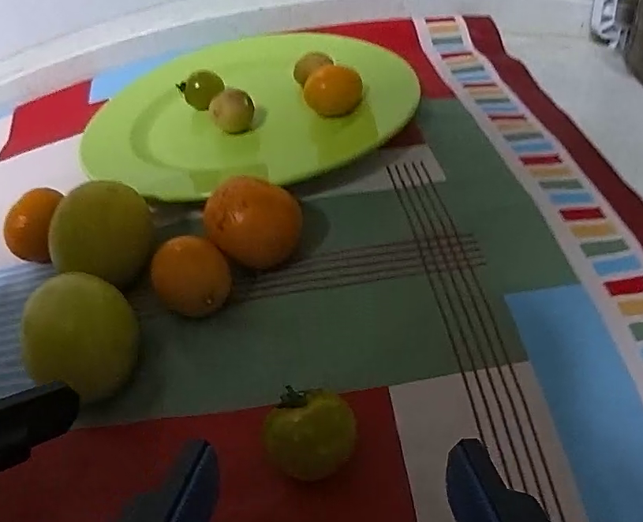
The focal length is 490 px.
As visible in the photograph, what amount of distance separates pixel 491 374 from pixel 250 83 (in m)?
0.270

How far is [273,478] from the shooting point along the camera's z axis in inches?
5.76

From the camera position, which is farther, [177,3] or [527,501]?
[177,3]

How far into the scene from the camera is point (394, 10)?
39.0cm

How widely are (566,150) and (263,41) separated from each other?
24.9 cm

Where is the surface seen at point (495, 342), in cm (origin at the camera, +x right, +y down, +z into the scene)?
(6.6, 3.0, 17.5)

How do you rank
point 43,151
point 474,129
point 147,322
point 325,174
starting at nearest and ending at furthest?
point 147,322 < point 325,174 < point 474,129 < point 43,151

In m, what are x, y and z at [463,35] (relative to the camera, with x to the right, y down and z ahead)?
(0.118, -0.195, 0.371)

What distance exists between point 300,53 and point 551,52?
0.737 feet

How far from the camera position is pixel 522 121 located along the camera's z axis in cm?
28.9

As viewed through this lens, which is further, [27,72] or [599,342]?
[27,72]

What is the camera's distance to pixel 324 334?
0.607ft

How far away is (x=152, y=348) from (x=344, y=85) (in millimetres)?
185

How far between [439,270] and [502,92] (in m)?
0.188

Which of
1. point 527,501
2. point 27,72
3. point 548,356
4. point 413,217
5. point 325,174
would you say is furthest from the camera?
point 27,72

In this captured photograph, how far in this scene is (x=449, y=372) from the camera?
16.8cm

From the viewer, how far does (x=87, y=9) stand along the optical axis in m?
0.361

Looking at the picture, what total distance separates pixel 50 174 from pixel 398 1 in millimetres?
316

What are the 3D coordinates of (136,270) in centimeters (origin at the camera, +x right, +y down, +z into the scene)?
(-8.1, 0.3, 20.4)

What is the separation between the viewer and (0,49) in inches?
14.26

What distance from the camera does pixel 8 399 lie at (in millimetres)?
112

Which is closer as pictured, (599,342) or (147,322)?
(599,342)

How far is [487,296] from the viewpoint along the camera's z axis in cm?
19.0
